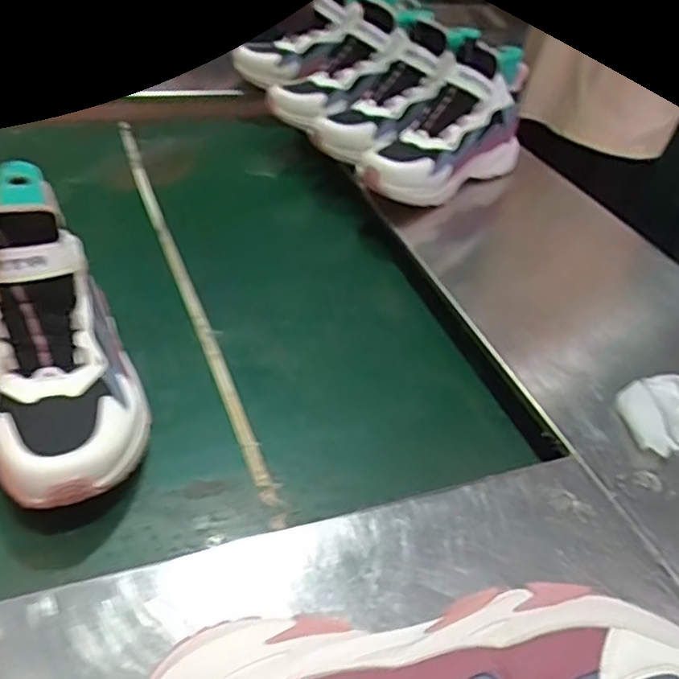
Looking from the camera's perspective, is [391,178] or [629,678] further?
[391,178]

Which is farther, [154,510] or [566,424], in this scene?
[566,424]

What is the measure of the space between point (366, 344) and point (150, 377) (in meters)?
0.197

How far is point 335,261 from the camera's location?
73.4 centimetres

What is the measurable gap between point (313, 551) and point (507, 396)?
24.0cm

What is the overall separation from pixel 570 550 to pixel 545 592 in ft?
0.439

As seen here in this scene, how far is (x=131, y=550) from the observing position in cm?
41.7

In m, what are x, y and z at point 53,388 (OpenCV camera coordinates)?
(-0.197, 0.034, 0.431)

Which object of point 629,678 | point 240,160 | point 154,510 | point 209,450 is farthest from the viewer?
point 240,160

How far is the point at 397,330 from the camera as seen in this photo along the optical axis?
61.6 centimetres

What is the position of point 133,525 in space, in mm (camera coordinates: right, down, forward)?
(-142, 128, 431)

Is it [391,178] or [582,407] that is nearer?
[582,407]

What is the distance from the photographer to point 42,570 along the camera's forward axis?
1.315 ft

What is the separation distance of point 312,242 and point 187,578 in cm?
48.3

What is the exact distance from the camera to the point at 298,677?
9.79 inches

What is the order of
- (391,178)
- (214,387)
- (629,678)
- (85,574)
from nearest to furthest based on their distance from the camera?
1. (629,678)
2. (85,574)
3. (214,387)
4. (391,178)

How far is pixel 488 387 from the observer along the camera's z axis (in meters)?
0.570

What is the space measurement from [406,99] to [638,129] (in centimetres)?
35.8

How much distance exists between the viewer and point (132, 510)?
0.440 m

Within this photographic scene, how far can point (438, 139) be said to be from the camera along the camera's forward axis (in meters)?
0.731

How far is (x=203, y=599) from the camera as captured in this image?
1.191ft

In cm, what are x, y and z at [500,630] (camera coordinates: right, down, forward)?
(6.9, 12.5, 26.8)

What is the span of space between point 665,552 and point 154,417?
0.388m
